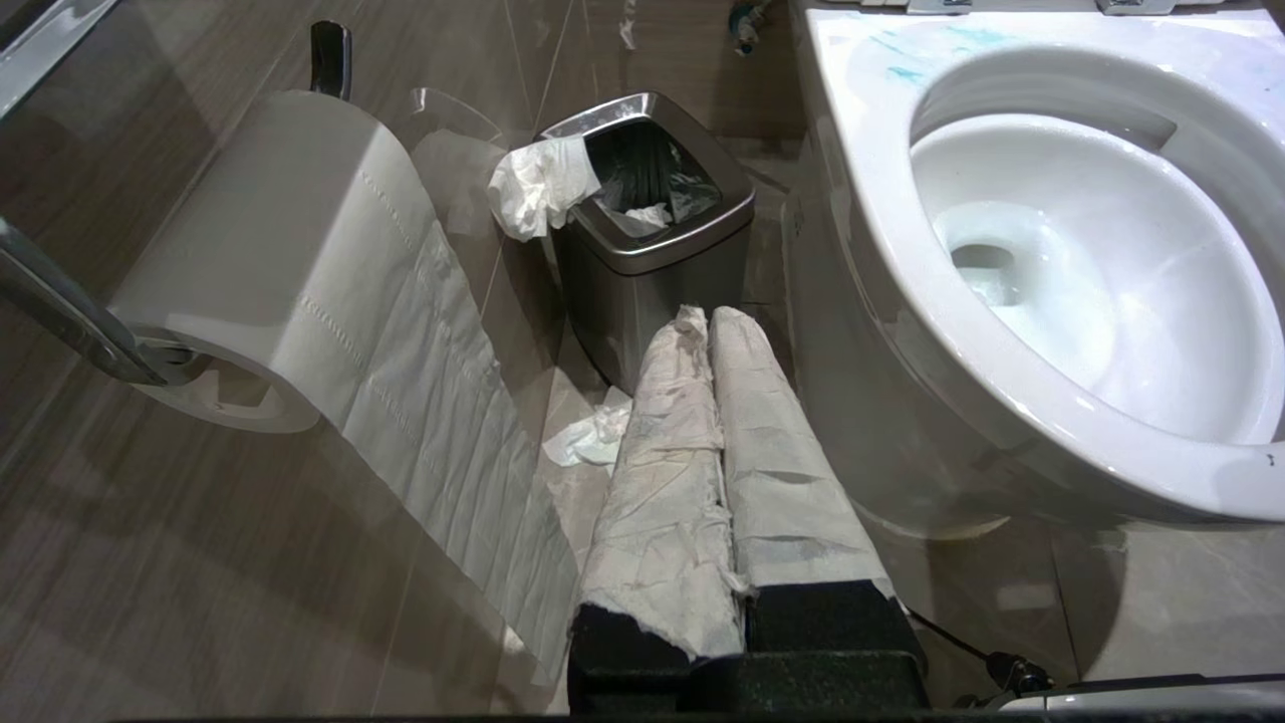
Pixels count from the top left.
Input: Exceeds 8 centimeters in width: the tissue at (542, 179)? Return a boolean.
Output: True
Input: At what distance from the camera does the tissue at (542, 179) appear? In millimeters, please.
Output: 662 millimeters
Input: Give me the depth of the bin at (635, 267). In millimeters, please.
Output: 641 millimeters
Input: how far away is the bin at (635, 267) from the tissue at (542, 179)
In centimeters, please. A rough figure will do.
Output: 13 centimeters
